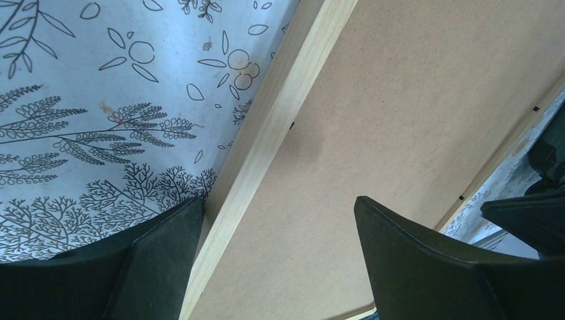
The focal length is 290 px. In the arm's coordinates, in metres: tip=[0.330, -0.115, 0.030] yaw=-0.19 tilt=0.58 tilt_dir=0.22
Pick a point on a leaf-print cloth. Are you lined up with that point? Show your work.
Leaf-print cloth: at (132, 76)
Spot straight below the gripper: (264, 180)
Error right in the image ≈ -0.049 m
Error up in the image ≈ 0.068 m
Image right, in the arm's axes = (cos(yaw), sin(yaw)) = (cos(-0.19), sin(-0.19)) = (0.982, -0.189)
Image up, in the arm's axes = (-sin(yaw), cos(yaw)) = (0.189, 0.982)
Move = error right × image right + error up × image up = -0.049 × (0.982, -0.189) + 0.068 × (0.189, 0.982) = (-0.035, 0.076) m
Target = tip + move = (0.330, -0.115) + (-0.035, 0.076) = (0.295, -0.039) m
Distance to move = √((-0.035)² + 0.076²) = 0.084 m
Lined up (within 0.02 m)? 0.084 ≥ 0.02, so no
